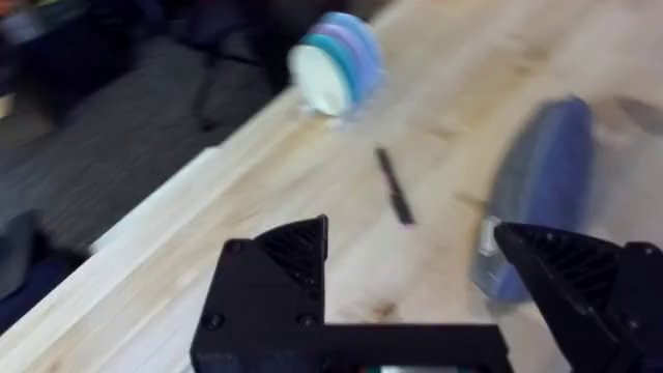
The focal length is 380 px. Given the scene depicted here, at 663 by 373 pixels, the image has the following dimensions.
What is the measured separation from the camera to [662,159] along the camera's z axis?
1.311 ft

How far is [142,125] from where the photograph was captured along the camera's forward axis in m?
2.134

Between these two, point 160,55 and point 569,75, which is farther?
point 160,55

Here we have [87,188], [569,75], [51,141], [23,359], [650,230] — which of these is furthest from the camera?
[51,141]

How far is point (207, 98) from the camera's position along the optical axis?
206.5cm

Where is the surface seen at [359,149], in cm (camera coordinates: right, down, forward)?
(4.4, -5.7, 52.2)

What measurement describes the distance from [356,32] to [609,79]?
0.319 m

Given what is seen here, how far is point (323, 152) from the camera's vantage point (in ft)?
1.766

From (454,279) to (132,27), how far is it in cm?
303.9

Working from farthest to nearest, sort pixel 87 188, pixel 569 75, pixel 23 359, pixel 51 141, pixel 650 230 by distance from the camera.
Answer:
1. pixel 51 141
2. pixel 87 188
3. pixel 23 359
4. pixel 569 75
5. pixel 650 230

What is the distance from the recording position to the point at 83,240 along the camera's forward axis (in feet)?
6.034

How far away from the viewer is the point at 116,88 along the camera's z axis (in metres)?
2.395

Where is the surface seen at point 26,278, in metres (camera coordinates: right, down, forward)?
(-0.660, 0.191, 0.824)

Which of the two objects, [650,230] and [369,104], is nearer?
[650,230]

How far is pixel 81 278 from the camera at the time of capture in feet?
1.859

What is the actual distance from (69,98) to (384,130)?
271.8cm

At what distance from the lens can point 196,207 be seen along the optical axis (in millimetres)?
562

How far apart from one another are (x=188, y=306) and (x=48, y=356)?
0.220 meters

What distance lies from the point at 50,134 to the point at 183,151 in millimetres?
1124

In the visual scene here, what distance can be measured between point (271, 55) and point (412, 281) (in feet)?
4.613

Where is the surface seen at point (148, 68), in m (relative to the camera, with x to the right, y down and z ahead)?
(-1.140, -0.772, 2.393)

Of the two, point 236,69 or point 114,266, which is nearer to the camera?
point 114,266

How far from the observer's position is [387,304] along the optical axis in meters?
0.414
